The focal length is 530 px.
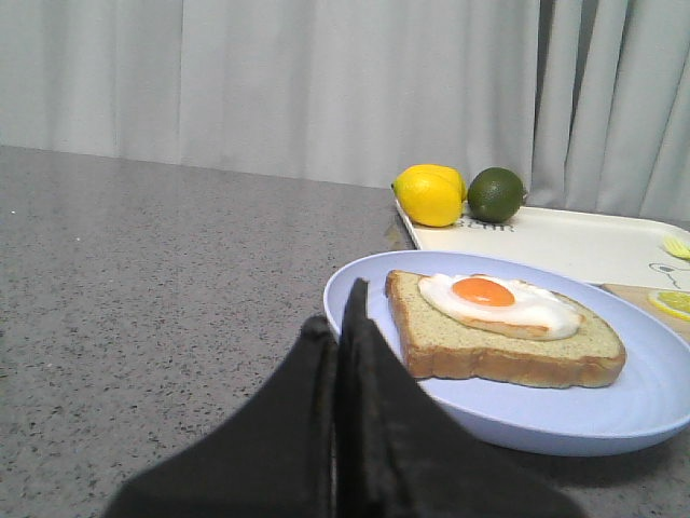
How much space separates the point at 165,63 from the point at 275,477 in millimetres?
766

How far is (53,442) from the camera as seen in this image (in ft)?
0.75

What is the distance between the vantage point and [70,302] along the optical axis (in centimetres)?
35.2

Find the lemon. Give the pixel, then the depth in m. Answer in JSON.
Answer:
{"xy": [428, 196], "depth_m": 0.585}

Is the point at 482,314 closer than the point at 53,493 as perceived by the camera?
No

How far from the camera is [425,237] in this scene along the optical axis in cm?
57.1

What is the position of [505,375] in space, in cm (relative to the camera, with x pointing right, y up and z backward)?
(9.1, -8.0, -30.3)

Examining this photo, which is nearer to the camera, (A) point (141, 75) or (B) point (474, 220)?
(B) point (474, 220)

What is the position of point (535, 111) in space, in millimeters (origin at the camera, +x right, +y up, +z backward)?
(272, 177, -765)

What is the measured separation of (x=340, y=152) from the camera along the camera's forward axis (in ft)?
2.58

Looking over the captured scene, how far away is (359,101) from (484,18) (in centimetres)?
20.3

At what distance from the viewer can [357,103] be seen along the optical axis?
76.3 cm

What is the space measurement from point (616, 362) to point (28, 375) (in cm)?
32.3

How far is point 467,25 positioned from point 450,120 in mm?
129

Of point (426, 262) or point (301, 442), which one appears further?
point (426, 262)

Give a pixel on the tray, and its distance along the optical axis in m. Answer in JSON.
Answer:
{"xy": [561, 243], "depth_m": 0.614}

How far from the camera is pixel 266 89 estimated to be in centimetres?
75.0

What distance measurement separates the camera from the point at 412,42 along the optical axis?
73.9 cm

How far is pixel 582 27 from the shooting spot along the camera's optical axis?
0.74 m
